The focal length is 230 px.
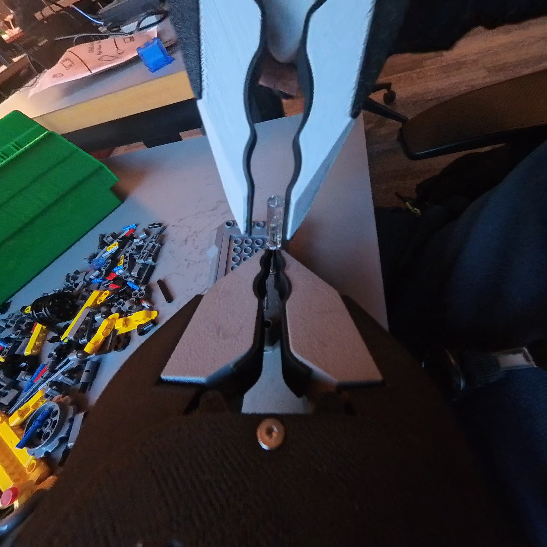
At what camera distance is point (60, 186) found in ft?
0.870

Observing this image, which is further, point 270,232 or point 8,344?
point 8,344

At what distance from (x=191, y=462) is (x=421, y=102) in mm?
1818

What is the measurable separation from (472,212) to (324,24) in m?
0.164

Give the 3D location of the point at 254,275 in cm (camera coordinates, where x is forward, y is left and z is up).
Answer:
(10.7, 0.9, -0.1)

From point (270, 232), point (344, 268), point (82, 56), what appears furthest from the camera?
point (82, 56)

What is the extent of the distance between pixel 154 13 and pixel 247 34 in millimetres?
545

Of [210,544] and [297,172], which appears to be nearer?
[210,544]

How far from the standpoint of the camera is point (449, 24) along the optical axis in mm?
196

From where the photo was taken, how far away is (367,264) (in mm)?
182

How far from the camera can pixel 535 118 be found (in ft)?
0.802

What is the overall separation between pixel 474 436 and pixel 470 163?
65.8 cm

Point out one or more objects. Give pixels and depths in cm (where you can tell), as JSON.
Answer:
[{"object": "green bin", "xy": [44, 189], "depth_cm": 25.7}, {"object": "clear rod", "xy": [274, 225]}, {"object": "grey studded plate", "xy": [240, 251], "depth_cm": 16.0}]

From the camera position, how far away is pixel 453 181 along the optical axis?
57.0 cm

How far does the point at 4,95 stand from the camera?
4.368ft

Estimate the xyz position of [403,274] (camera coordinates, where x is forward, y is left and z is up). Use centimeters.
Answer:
(23.8, -13.4, -0.1)

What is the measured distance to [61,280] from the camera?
10.87 inches

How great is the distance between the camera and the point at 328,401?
0.059 metres
